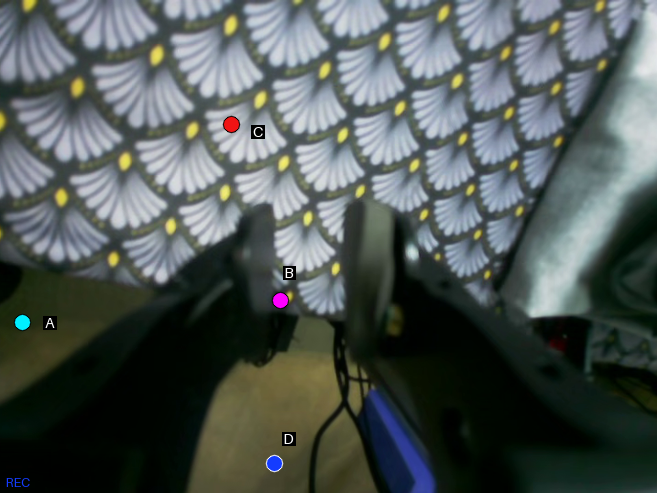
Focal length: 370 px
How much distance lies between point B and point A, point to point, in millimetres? 1020 mm
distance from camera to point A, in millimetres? 873 mm
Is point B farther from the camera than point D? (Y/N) N
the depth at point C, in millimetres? 143 mm
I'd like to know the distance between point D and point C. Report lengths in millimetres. 1439 mm
